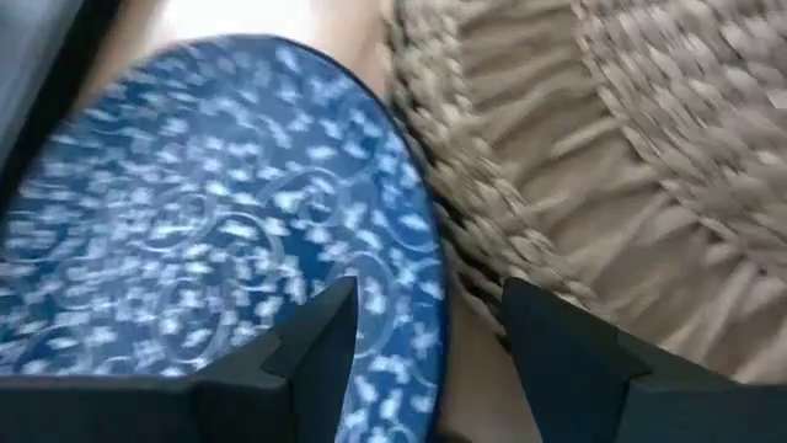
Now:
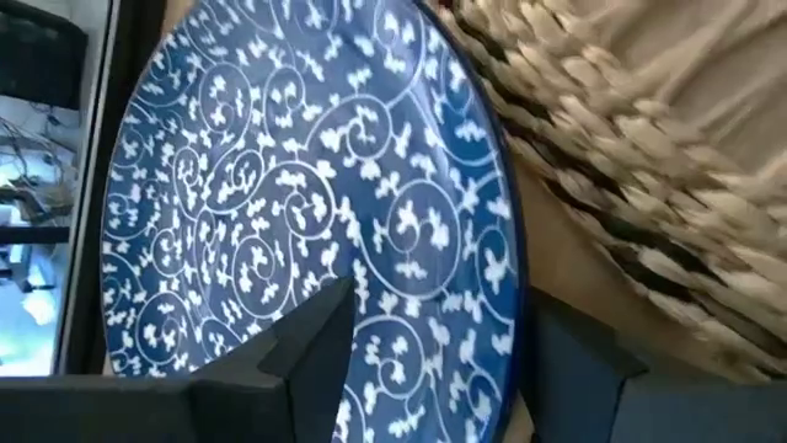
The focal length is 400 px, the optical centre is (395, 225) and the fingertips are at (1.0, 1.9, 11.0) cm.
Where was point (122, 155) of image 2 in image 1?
[40, 173]
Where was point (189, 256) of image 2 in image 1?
[105, 289]
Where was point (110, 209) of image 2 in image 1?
[10, 228]
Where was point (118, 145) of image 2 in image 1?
[39, 161]
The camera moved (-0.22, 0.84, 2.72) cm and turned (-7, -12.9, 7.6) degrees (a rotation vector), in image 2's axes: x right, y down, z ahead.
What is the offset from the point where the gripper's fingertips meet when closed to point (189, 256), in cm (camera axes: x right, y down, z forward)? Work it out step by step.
In image 1: (105, 289)
Lens distortion: too large to triangulate
Depth ~ 18.0 cm
Right of the camera = (x - centre x) * depth / focal length = (189 - 395) * 18.0 / 400 = -9.3 cm
Down from the camera = (y - centre y) * depth / focal length = (256 - 225) * 18.0 / 400 = 1.4 cm
From the fingertips = (right, down, depth) - fingertips = (-9.3, 1.4, 18.0) - (1.0, 1.9, 11.0) = (-10.3, -0.5, 7.0) cm
If I closed now, would that point be between the fingertips? no
